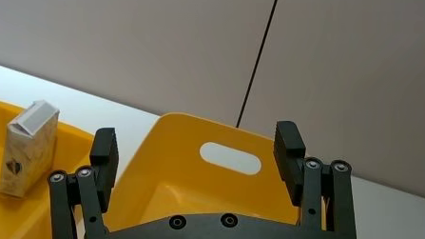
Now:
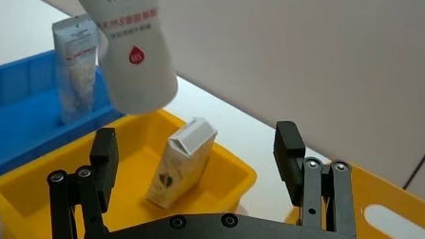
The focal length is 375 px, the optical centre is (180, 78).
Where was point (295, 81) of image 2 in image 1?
[131, 56]
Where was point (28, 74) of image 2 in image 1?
out of view
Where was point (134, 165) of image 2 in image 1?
out of view
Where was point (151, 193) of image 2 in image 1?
[2, 185]
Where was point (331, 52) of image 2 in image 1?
[156, 25]
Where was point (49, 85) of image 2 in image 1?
out of view
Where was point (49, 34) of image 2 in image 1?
out of view
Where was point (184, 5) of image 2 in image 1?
out of view
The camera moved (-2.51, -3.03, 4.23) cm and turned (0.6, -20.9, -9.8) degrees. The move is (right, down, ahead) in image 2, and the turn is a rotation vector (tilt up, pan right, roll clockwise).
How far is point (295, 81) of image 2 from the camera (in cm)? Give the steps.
Match in image 1: (131, 56)
Lens distortion: small
Without the rotation = (131, 56) rotated by (-0.6, 20.9, 9.8) degrees = (273, 63)
Parallax in x = 273 − 295 = -22 px
Pixels from centre = 273 − 180 = 93 px
Depth = (focal length × move right − pixels from centre × move ahead) ÷ parallax = (375 × (-2.51) − 93 × 4.23) ÷ (-22) = (-941.25 − 393.39) ÷ (-22) = -1334.64 ÷ (-22) = 60.7 cm
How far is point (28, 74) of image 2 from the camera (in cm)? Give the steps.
Match in image 1: out of view, so can't triangulate
Estimated depth ≈ 57.2 cm
